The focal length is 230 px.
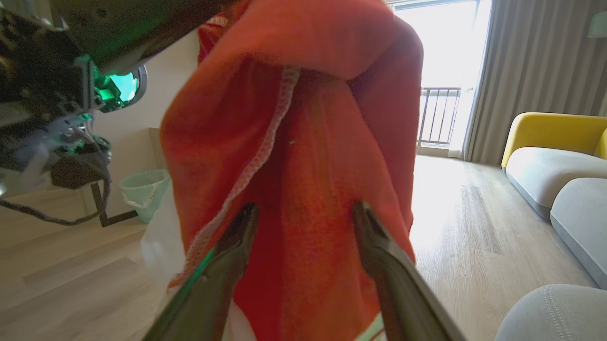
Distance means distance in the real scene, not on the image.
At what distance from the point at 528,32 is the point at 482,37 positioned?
42.5 centimetres

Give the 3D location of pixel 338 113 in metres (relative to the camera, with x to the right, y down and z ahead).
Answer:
(0.016, -0.024, 0.101)

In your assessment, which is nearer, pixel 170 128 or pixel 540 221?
pixel 170 128

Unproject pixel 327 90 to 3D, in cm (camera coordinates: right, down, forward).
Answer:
(1.1, -3.4, 9.9)

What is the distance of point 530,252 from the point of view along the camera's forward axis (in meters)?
1.026

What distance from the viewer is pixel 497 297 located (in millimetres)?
784

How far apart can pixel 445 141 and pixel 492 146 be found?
0.538 meters

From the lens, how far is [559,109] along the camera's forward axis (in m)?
2.410

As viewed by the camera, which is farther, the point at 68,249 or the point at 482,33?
the point at 482,33

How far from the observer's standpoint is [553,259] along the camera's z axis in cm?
96.8

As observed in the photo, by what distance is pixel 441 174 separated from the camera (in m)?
2.212

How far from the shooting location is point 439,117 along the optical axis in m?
3.180

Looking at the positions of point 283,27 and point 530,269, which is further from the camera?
point 530,269

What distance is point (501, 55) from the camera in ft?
8.473

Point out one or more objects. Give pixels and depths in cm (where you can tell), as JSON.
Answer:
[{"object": "pale green bin", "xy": [142, 187]}, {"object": "red clothing", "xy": [308, 118], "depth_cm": 9.9}]

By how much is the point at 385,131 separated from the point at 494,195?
2093 mm

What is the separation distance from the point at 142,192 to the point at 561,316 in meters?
1.442

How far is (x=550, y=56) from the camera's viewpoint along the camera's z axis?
236.6cm
